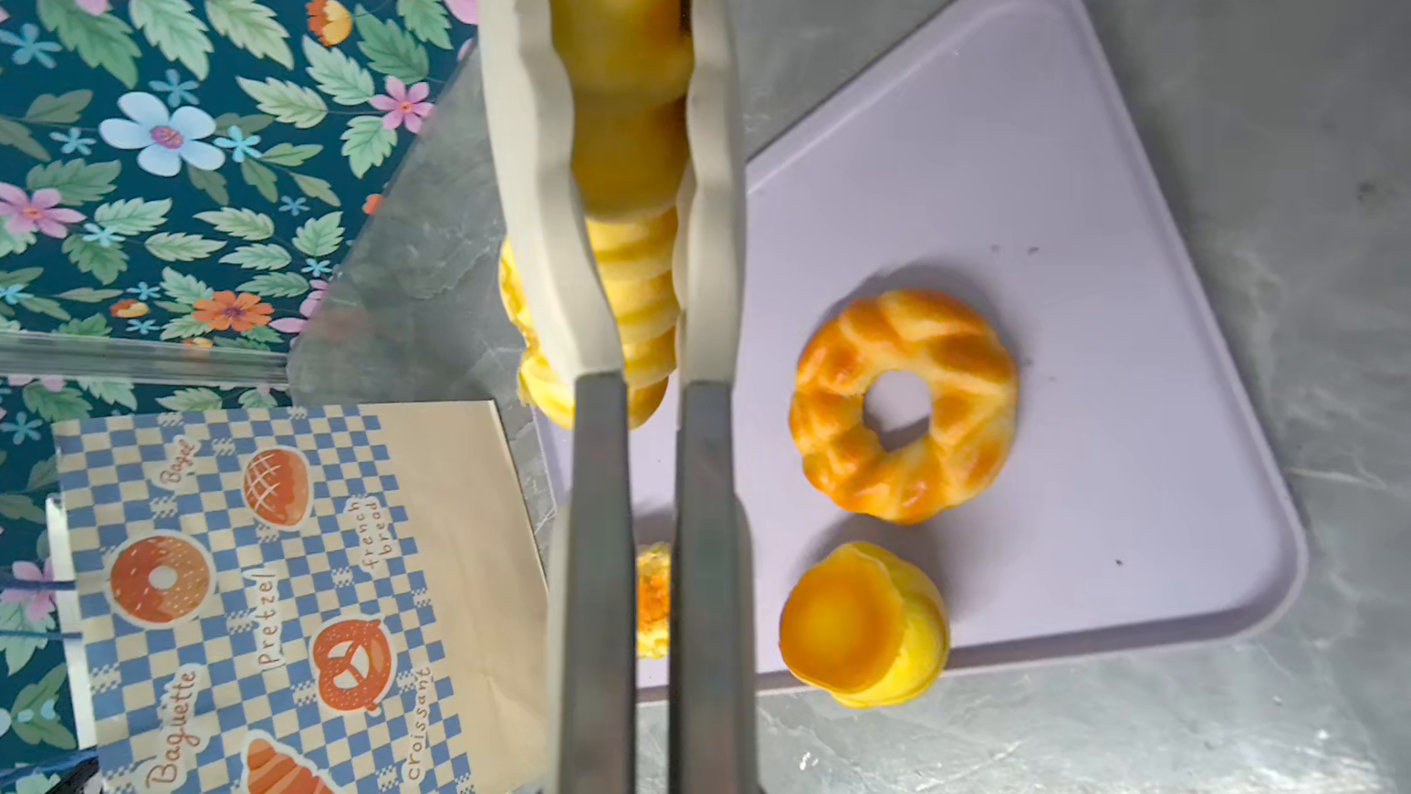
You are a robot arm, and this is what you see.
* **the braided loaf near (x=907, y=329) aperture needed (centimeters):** 10
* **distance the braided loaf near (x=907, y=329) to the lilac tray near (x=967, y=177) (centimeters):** 7
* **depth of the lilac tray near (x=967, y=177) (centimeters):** 28
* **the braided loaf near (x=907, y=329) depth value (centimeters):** 28
